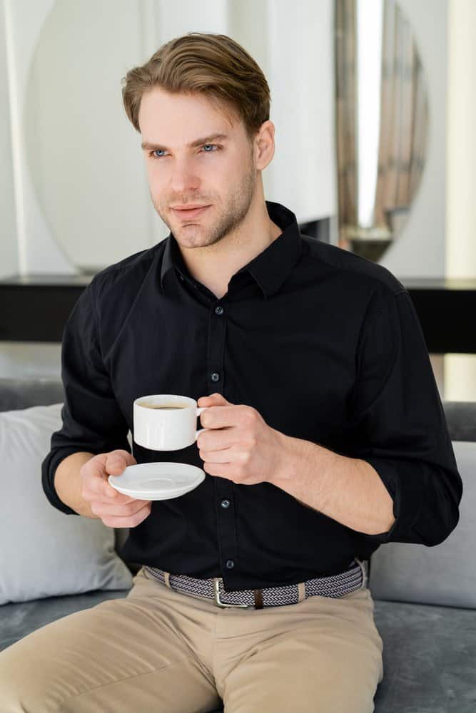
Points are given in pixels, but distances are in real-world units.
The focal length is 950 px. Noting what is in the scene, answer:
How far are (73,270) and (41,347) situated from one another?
0.28 meters

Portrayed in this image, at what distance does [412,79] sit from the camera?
272 centimetres

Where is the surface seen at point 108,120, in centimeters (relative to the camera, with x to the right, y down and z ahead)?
(-41, -75, 302)

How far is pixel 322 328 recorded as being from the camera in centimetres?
155

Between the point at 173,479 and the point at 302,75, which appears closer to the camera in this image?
the point at 173,479

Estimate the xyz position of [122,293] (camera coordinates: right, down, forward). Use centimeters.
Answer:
(-21, -11, 169)

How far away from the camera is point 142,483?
1.33m

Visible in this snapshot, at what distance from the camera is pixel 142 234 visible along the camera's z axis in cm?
306

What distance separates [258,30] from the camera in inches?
113

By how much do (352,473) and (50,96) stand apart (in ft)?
6.78

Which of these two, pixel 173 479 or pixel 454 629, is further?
pixel 454 629

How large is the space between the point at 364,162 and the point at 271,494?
154cm

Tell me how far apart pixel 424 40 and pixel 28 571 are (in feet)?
5.96

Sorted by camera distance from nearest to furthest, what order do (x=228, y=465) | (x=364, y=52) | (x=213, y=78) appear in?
(x=228, y=465)
(x=213, y=78)
(x=364, y=52)

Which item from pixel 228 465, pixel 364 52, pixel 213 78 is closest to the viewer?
pixel 228 465

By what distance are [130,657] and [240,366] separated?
0.49 metres

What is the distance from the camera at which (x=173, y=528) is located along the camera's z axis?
5.18ft

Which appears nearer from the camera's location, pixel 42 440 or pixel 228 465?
pixel 228 465

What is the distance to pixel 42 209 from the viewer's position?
10.1ft

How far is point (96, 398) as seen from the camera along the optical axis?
5.57 ft

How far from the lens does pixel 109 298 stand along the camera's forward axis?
1.69 metres

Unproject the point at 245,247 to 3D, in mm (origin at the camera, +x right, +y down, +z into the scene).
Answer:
(12, -185, 1613)

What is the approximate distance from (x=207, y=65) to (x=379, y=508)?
734mm
